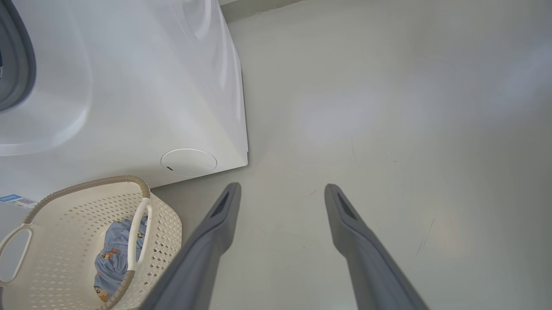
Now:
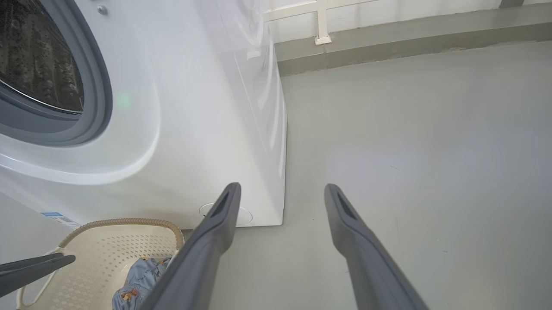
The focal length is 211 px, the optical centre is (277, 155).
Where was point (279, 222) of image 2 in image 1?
[245, 163]
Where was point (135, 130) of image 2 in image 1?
[66, 81]
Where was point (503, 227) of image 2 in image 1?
[441, 133]
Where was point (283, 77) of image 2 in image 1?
[230, 23]
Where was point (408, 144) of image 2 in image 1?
[358, 75]
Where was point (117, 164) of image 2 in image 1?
[60, 126]
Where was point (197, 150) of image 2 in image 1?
[138, 92]
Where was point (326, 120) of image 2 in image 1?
[281, 63]
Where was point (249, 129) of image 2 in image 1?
[187, 60]
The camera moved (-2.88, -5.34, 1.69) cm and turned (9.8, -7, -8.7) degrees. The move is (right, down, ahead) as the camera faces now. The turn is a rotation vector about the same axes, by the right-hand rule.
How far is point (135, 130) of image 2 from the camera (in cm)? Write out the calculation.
Match in image 1: (66, 81)
Lens distortion: too large to triangulate
Depth by eye ≈ 29.5 cm
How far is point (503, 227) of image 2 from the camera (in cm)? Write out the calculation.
Match in image 1: (441, 133)
Lens distortion: too large to triangulate
Depth by eye ≈ 38.1 cm
